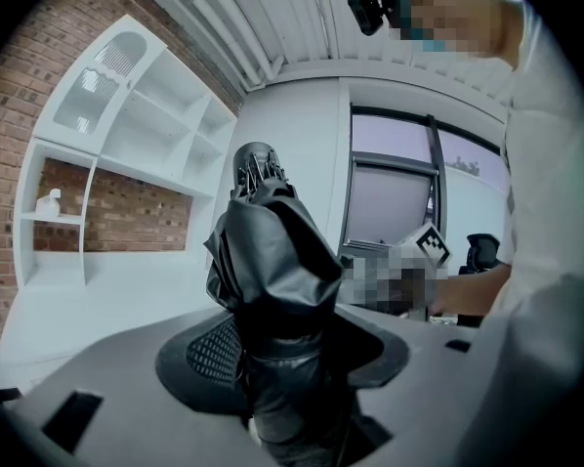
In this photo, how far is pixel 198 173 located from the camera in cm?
97.2

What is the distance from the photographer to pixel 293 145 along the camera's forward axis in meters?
1.17

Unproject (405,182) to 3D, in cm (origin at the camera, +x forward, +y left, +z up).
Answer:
(119.5, -110.3, 48.8)

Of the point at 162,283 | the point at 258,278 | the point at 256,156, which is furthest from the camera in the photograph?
the point at 162,283

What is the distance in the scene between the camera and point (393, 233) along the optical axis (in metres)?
1.22

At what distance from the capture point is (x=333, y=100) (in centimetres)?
109.8

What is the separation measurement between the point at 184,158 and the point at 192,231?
534mm

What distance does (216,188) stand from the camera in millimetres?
929

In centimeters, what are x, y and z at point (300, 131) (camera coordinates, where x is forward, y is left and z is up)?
(116.0, -8.4, 91.2)

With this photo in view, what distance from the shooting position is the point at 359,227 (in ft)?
4.22

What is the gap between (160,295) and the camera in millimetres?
460

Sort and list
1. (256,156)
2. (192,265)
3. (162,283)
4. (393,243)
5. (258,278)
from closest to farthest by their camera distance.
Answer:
(258,278), (256,156), (162,283), (192,265), (393,243)

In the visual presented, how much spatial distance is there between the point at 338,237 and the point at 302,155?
0.73 metres

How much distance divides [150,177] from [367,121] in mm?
1953

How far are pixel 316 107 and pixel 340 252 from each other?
135.8 centimetres

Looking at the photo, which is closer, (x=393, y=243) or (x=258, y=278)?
(x=258, y=278)

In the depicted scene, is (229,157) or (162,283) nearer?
(162,283)

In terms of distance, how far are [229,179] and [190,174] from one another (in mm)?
419

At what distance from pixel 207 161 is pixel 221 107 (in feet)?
1.36

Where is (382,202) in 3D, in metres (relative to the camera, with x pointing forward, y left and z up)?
(1.251, -0.843, 0.283)

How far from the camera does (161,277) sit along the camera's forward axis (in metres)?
0.59

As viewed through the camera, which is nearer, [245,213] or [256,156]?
[245,213]

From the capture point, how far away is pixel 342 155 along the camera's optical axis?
1.05 metres
